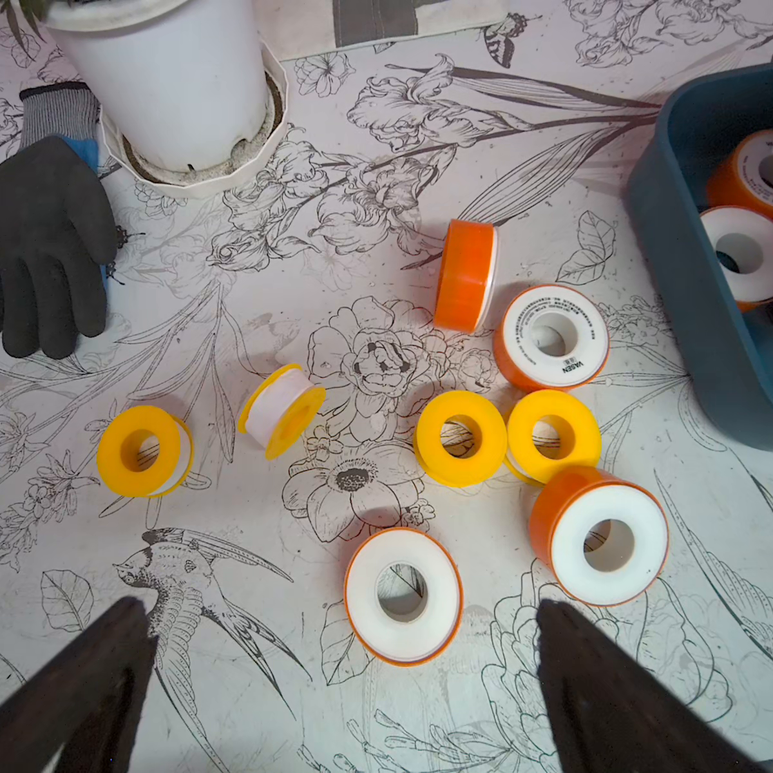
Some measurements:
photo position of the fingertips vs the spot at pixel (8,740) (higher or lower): higher
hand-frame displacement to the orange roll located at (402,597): right by 3.7 cm / down by 16.1 cm / forward by 13.2 cm
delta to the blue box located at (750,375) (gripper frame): right by 23.6 cm / down by 2.4 cm / forward by 16.3 cm
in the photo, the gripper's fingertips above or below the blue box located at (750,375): below
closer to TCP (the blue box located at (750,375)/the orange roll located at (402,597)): orange roll
